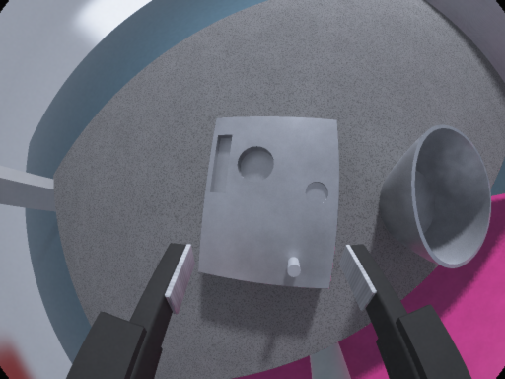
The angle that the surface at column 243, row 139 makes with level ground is 0 deg.
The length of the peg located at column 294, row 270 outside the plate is 3.2 centimetres.
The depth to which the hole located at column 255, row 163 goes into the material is 1.2 centimetres.
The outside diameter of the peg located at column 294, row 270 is 1.1 centimetres.
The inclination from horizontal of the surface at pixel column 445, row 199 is 76 deg.
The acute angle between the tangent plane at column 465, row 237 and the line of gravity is 8 deg.
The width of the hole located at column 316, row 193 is 2.2 centimetres.
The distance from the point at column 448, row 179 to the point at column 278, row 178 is 21.7 centimetres.
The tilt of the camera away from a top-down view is 14 deg.
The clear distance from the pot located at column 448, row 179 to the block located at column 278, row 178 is 5.3 centimetres.
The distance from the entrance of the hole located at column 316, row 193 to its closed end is 0.3 centimetres.
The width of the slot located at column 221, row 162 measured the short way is 1.7 centimetres.
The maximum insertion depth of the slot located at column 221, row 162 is 0.8 centimetres.
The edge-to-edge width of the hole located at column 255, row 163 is 3.8 centimetres.
